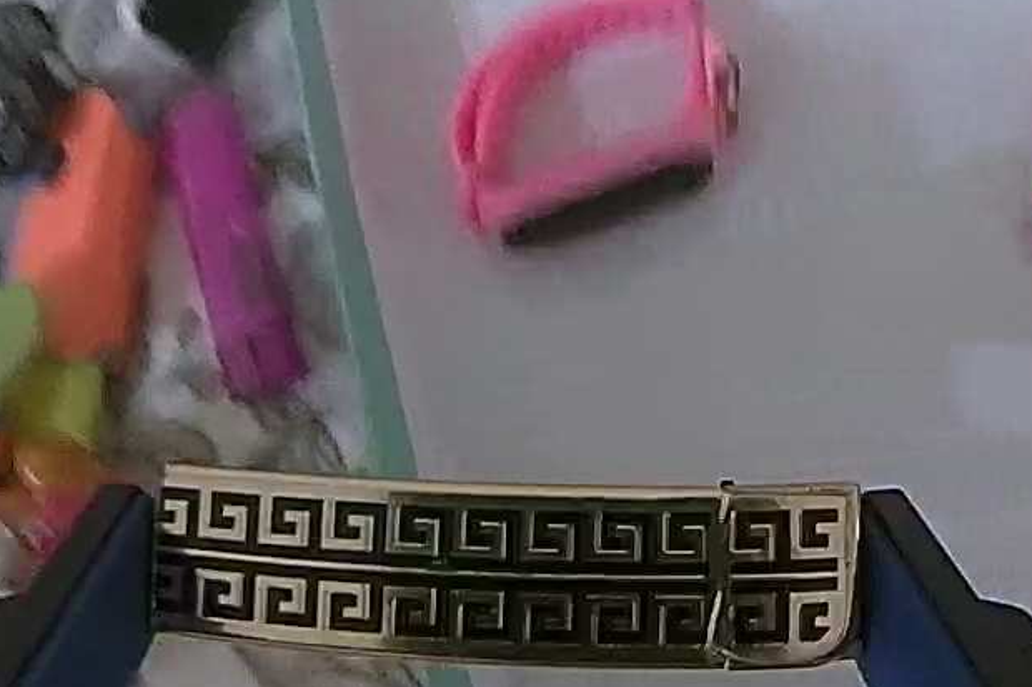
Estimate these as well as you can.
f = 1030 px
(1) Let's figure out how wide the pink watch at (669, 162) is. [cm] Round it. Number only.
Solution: 6
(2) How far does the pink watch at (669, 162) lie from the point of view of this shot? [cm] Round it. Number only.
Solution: 20
